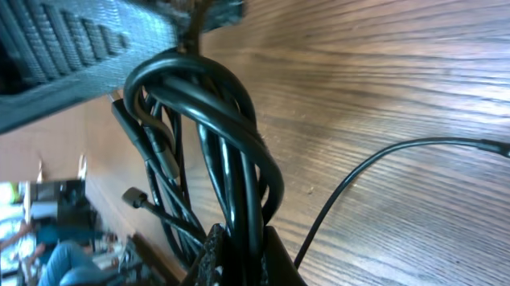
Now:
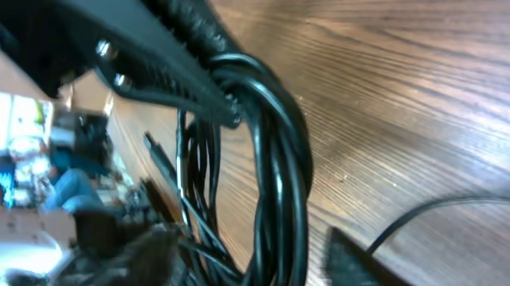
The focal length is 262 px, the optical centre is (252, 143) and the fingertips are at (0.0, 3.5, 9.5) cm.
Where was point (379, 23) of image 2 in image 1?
[302, 42]
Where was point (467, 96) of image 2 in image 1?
[390, 90]
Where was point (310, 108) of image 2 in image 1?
[266, 130]
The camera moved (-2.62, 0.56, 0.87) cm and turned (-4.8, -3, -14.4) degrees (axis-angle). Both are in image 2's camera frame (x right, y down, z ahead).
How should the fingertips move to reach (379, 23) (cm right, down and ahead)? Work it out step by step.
Same point in image 1: (302, 42)
Lens distortion: small
Without the rotation = (302, 42) rotated by (4.8, 3, 14.4) degrees = (346, 33)
Parallax in x = 346 - 379 = -33 px
Pixels from centre = 346 - 252 = 94 px
Depth = (focal length * move right - pixels from centre * move ahead) / parallax = (262 * (-2.62) - 94 * 0.87) / (-33) = (-686.44 - 81.78) / (-33) = -768.22 / (-33) = 23.3 cm
Right of the camera: about 11.4 cm
Down from the camera: about -10.8 cm
From the fingertips = (right, down, depth) - fingertips = (11.4, -10.8, 23.3) - (0.0, 3.5, 9.5) = (11.4, -14.3, 13.8) cm
Between the fingers? no
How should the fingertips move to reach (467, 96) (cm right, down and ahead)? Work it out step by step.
Same point in image 1: (390, 90)
Lens distortion: small
Without the rotation = (390, 90) rotated by (4.8, 3, 14.4) degrees = (422, 105)
Parallax in x = 422 - 467 = -45 px
Pixels from centre = 422 - 252 = 170 px
Depth = (focal length * move right - pixels from centre * move ahead) / parallax = (262 * (-2.62) - 170 * 0.87) / (-45) = (-686.44 - 147.9) / (-45) = -834.34 / (-45) = 18.5 cm
Right of the camera: about 15.4 cm
Down from the camera: about -3.4 cm
From the fingertips = (right, down, depth) - fingertips = (15.4, -3.4, 18.5) - (0.0, 3.5, 9.5) = (15.4, -6.9, 9.0) cm
Between the fingers? no
